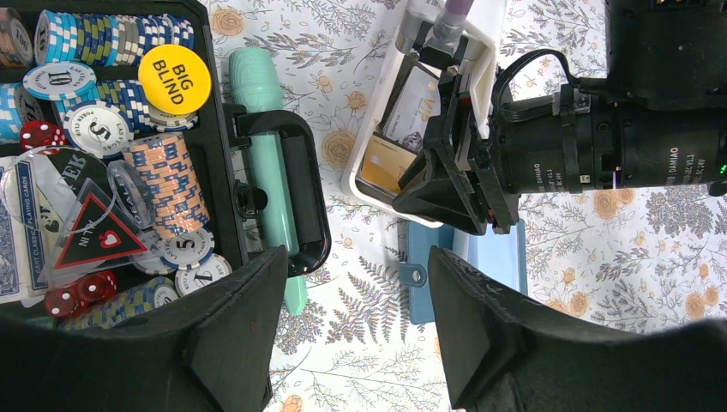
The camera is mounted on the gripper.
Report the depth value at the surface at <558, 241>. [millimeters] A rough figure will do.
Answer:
456 millimetres.
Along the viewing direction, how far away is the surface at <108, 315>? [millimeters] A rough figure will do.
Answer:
234 millimetres.
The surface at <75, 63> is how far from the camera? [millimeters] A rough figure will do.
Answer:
254 millimetres.
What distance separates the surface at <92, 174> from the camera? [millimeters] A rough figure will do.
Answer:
247 millimetres.
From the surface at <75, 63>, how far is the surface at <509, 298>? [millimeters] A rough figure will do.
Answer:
313 millimetres.
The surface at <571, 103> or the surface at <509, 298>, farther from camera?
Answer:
The surface at <571, 103>.
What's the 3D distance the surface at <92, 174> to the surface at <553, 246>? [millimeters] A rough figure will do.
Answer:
470 millimetres.
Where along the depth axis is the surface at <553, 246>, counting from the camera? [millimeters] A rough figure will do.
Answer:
453 millimetres.
